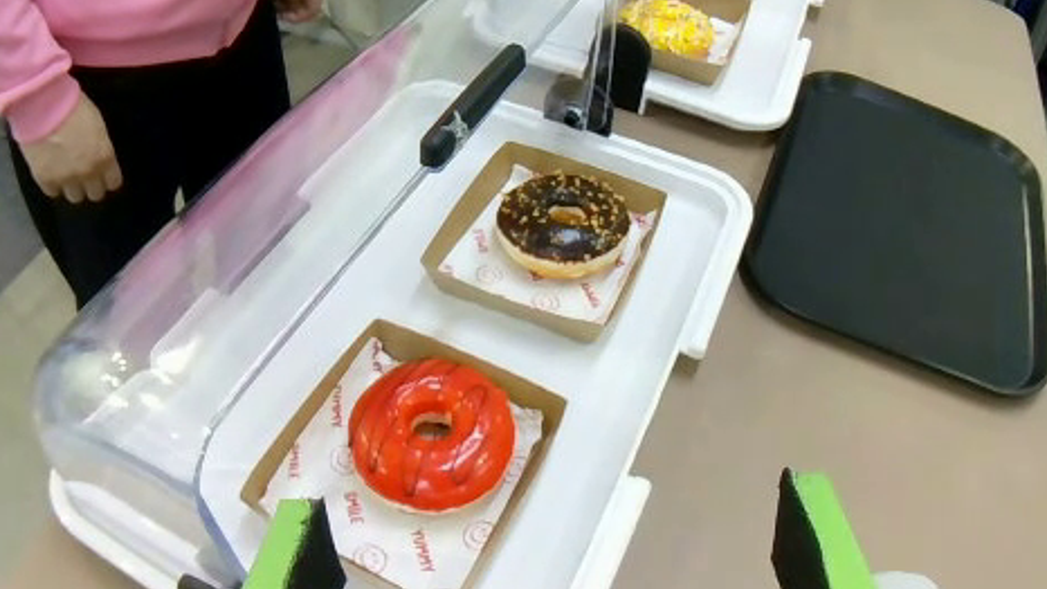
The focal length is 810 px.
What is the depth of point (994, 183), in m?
0.674
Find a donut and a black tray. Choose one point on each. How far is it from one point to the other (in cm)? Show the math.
Donut: at (430, 428), depth: about 45.4 cm
Black tray: at (899, 237), depth: about 61.6 cm
Difference in the image plane: about 38.9 cm
Depth difference = 61.6 - 45.4 = 16.2 cm
Total distance = sqrt(difference in the image plane^2 + depth difference^2) = sqrt(38.9^2 + 16.2^2) = 42.1 cm
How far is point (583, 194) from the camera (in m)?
0.591
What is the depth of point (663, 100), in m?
0.692
